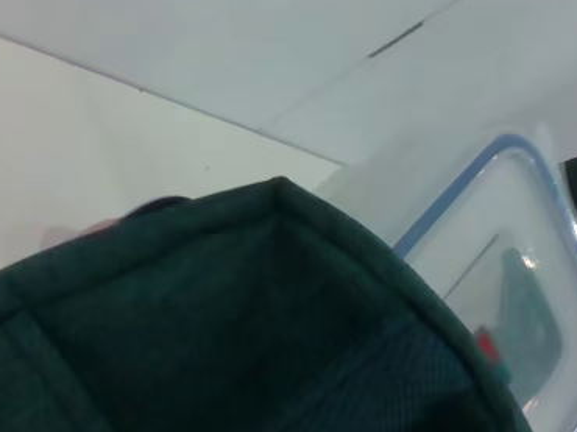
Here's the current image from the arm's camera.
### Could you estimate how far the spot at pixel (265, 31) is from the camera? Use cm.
55.9 centimetres.

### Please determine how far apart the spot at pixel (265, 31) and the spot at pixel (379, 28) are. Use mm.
90 millimetres.

